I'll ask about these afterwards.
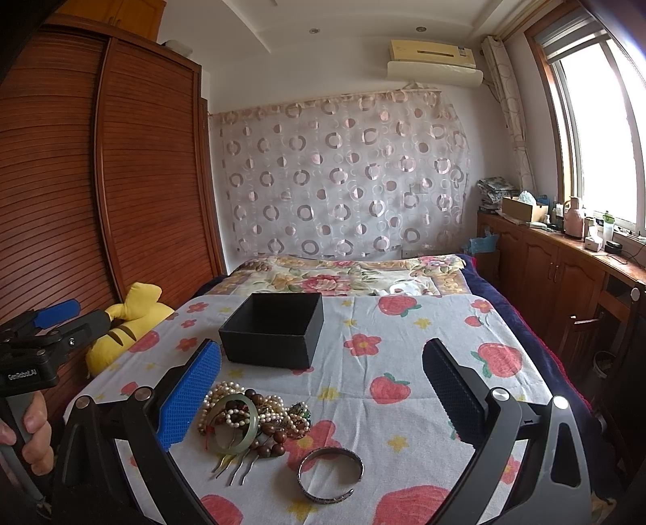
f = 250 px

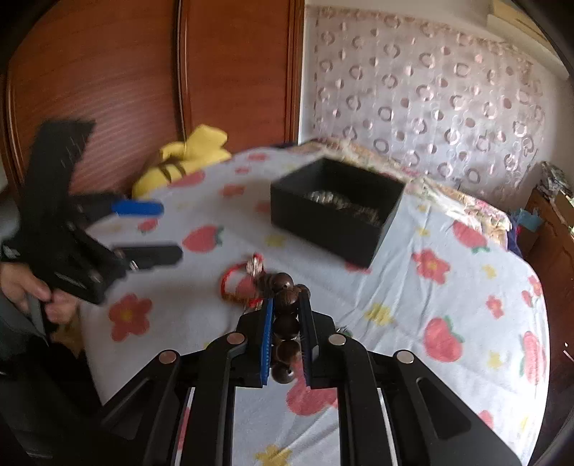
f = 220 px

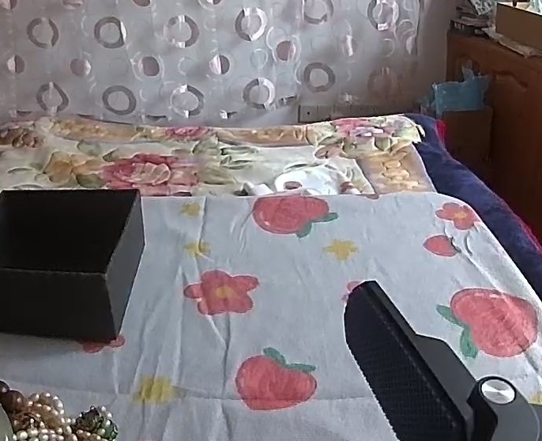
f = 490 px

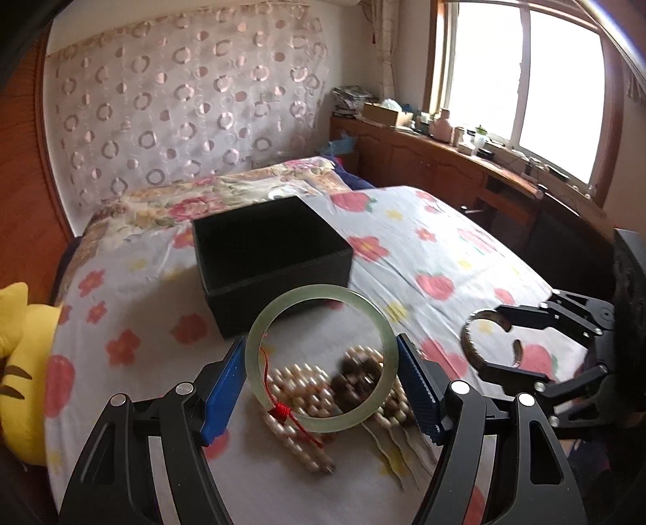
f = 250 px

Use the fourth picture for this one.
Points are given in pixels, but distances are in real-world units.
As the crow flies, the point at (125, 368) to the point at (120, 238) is 0.84 m.
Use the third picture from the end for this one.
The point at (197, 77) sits 0.65 m from the camera.
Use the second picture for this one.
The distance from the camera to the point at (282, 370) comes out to 0.10 m.
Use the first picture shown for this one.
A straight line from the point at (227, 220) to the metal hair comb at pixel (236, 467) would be 2.41 m long.
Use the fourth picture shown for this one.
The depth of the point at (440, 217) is 0.40 m.
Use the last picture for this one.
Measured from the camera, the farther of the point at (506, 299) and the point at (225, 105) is the point at (225, 105).
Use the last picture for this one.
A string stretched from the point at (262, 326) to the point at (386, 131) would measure 1.81 m.
